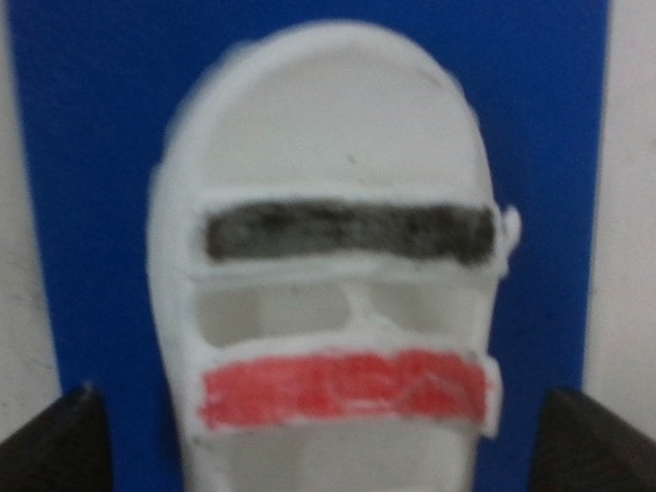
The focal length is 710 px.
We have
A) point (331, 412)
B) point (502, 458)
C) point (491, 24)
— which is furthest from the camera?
point (502, 458)

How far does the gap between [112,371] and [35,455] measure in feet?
0.126

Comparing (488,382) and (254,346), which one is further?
(488,382)

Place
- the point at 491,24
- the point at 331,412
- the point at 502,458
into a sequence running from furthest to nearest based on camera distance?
the point at 502,458
the point at 491,24
the point at 331,412

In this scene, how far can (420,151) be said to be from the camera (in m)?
0.108

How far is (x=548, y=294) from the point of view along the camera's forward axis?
0.140 m

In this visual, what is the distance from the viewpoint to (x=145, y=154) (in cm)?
11.9

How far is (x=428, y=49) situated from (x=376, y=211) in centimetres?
3.7

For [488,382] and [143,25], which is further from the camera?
[488,382]

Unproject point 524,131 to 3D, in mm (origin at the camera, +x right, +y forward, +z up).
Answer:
(35, 131, 20)

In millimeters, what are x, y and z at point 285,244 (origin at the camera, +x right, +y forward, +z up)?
(-6, 100, 0)

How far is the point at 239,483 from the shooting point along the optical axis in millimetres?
100

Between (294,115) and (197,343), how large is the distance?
0.119 feet

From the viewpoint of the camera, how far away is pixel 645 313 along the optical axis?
0.144 m

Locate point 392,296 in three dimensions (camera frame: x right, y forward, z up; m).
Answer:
(0.009, 0.106, -0.007)

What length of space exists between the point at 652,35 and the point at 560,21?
0.017 metres

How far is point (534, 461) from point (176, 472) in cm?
6.5

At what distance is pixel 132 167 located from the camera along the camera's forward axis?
0.119 meters

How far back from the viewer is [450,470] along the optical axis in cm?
10.4

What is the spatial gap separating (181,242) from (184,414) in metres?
0.025

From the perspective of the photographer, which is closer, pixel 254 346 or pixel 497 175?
pixel 254 346

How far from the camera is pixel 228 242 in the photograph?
99 mm

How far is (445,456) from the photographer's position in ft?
0.339
